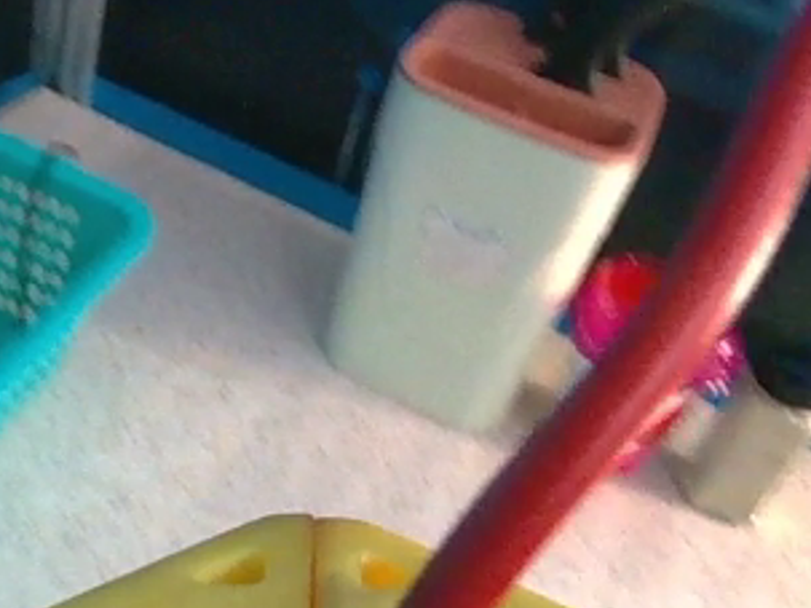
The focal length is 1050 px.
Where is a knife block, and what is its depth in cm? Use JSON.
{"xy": [480, 258], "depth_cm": 55.2}
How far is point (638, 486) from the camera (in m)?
0.611
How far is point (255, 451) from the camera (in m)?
0.568
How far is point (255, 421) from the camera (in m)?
0.587
